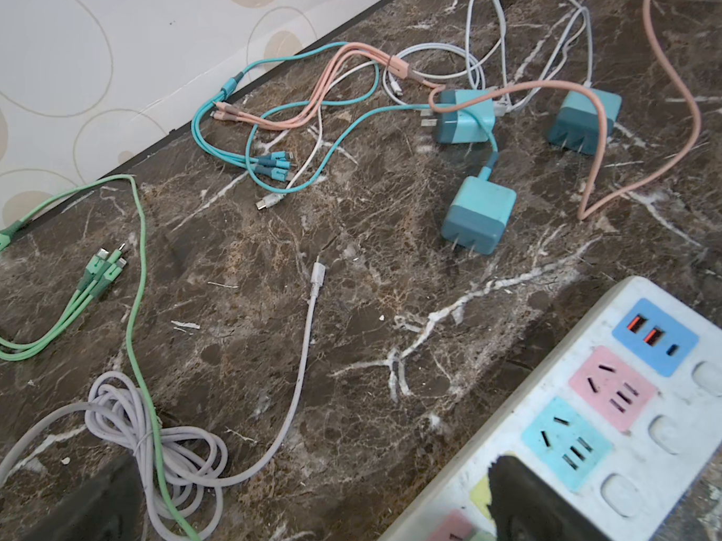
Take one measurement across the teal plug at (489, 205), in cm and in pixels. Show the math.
Physical size ≈ 4.0 cm
Edge pixels: (459, 190), (509, 216)
Size in the image = √((509 − 459)² + (216 − 190)²) = 56 px
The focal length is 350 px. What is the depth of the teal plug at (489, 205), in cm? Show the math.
Distance from the camera = focal length × physical size ÷ size in the image = 350 × 4.0 ÷ 56 = 25.0 cm
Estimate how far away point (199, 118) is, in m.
0.365
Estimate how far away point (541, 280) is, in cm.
26.3
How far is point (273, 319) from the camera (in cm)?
28.0
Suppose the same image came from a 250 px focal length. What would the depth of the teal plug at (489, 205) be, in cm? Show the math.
Distance from the camera = focal length × physical size ÷ size in the image = 250 × 4.0 ÷ 56 = 17.9 cm
